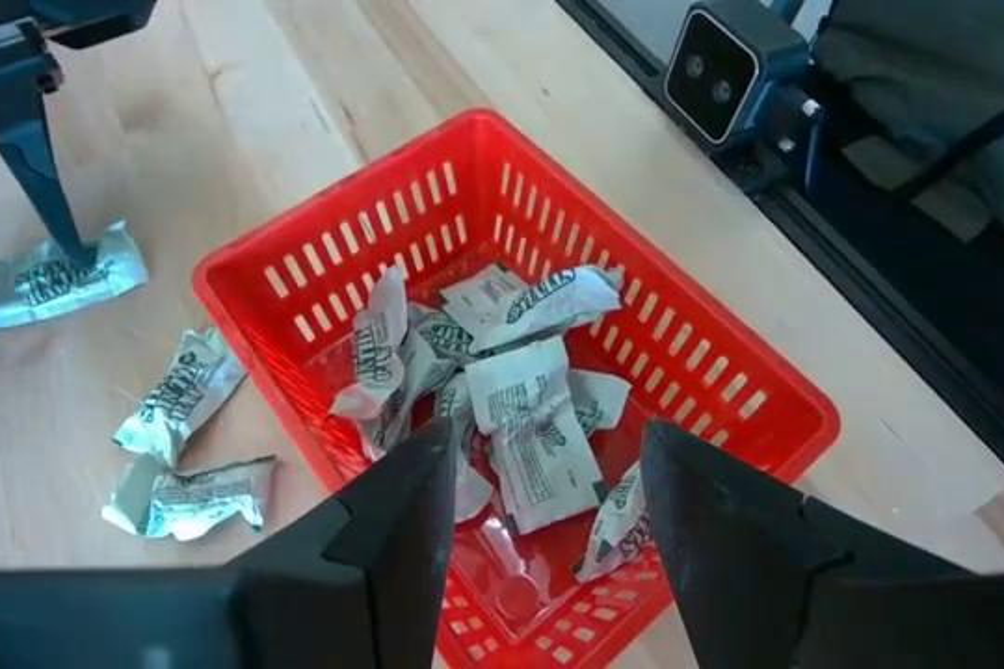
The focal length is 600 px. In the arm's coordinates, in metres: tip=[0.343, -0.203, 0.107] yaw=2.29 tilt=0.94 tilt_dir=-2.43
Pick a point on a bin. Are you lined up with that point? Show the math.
Bin: pixel (510, 419)
Where the gripper would land, going straight down: (526, 566)
Gap right in the image ≈ -0.005 m
Gap up in the image ≈ 0.038 m
Image right, in the arm's axes = (cos(yaw), sin(yaw)) = (cos(2.29), sin(2.29)) = (-0.659, 0.752)
Image up, in the arm's axes = (-sin(yaw), cos(yaw)) = (-0.752, -0.659)
Move = gap right * image right + gap up * image up = -0.005 * (-0.659, 0.752) + 0.038 * (-0.752, -0.659) = (-0.025, -0.029) m
Target = tip + move = (0.343, -0.203) + (-0.025, -0.029) = (0.318, -0.232) m
Length of the move = sqrt((-0.025)^2 + (-0.029)^2) = 0.038 m
Lined up (within 0.02 m)? 0.038 >= 0.02, so no
